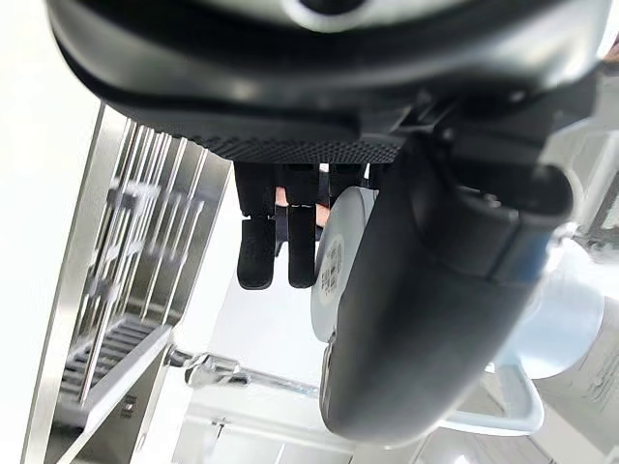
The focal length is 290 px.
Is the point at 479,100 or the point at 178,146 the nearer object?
the point at 479,100

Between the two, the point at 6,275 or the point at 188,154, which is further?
the point at 188,154

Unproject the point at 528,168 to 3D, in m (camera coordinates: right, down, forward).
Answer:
(0.033, -0.012, 0.047)

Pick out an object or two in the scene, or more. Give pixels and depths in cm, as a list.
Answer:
- cup (566, 329): 12.0 cm

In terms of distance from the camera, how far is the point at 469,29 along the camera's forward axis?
3.8cm

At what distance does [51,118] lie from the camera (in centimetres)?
13.7

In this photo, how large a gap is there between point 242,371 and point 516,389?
528 mm

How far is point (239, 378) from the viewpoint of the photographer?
546 mm

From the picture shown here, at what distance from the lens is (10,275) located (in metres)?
0.143

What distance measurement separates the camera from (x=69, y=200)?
168 mm

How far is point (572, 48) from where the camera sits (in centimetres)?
4.0

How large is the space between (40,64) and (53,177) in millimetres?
56

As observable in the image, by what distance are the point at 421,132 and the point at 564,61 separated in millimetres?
21

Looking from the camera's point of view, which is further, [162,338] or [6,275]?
[162,338]

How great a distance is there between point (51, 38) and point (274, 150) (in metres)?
0.130

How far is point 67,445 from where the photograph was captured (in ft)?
0.860

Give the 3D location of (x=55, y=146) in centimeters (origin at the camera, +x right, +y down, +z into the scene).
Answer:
(-13.6, -5.1, 14.5)

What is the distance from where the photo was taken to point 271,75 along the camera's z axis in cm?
4.4
